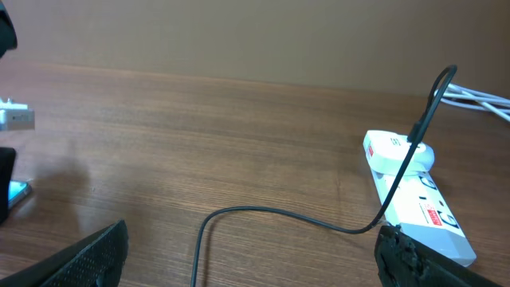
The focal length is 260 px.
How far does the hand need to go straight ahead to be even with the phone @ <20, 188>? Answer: I'd say 16.8 cm.
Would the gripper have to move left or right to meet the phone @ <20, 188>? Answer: It's left for the phone @ <20, 188>.
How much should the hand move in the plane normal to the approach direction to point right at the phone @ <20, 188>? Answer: It's 26.4 cm left and 9.6 cm down in the gripper's frame.
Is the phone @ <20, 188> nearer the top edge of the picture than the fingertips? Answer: Yes.
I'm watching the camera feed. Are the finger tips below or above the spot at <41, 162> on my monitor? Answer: The finger tips appear below the spot at <41, 162> in the image.
